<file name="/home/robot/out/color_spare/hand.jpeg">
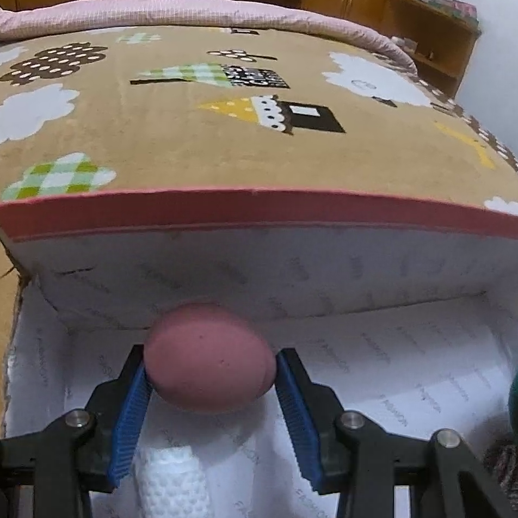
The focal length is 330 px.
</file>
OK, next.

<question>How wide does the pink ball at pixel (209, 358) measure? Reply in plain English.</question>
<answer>Side to side, the width of the pink ball at pixel (209, 358) is about 4.4cm.</answer>
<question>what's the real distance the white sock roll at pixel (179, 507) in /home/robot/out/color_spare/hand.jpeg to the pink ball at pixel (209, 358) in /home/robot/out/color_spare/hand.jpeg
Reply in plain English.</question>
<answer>Measured point to point, the white sock roll at pixel (179, 507) in /home/robot/out/color_spare/hand.jpeg and the pink ball at pixel (209, 358) in /home/robot/out/color_spare/hand.jpeg are 5.4cm apart.</answer>
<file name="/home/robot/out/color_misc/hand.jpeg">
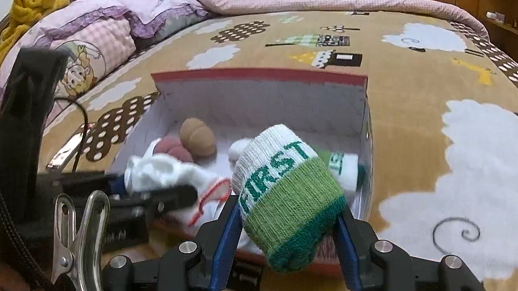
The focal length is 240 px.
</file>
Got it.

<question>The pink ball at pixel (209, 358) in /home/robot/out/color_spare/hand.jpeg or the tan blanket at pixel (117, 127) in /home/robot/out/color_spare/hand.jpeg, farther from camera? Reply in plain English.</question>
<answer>Of the pink ball at pixel (209, 358) in /home/robot/out/color_spare/hand.jpeg and the tan blanket at pixel (117, 127) in /home/robot/out/color_spare/hand.jpeg, the one with the larger depth is the tan blanket.</answer>
